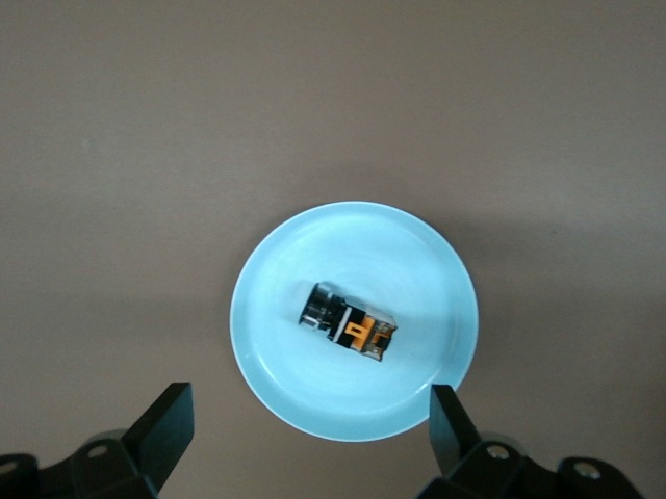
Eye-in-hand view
* **gripper line-up move for the light blue plate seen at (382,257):** right 4.5 centimeters, then up 4.7 centimeters
* **the light blue plate along-axis distance ahead of gripper:** 15.0 centimeters
